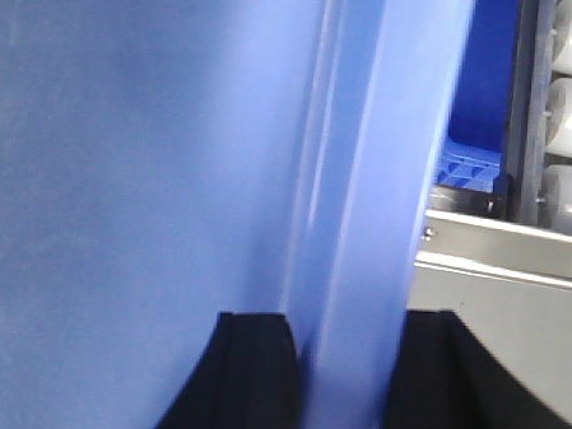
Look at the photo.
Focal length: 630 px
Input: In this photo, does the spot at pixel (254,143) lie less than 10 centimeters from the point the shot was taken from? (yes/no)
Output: No.
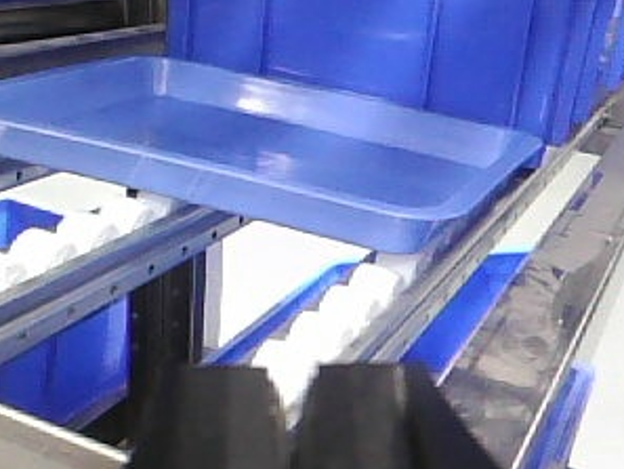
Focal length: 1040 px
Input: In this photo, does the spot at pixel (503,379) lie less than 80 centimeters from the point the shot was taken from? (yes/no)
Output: Yes.
